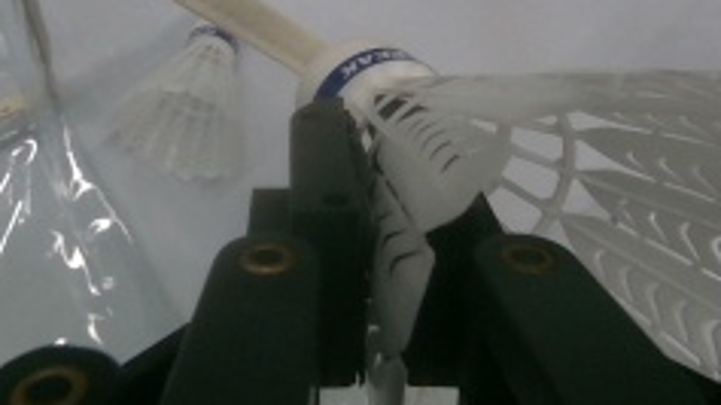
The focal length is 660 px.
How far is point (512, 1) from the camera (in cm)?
42.6
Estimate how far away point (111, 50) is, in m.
0.331
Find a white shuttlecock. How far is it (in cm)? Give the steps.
Pixel: (174, 123)
Endpoints: (126, 100), (235, 100)
Span in the image = 235 - 126 = 109 px
Real span ≈ 5.5 cm
Distance from the camera = focal length × real span / span in the image = 660 × 5.5 / 109 = 33.3 cm
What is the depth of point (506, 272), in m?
0.072
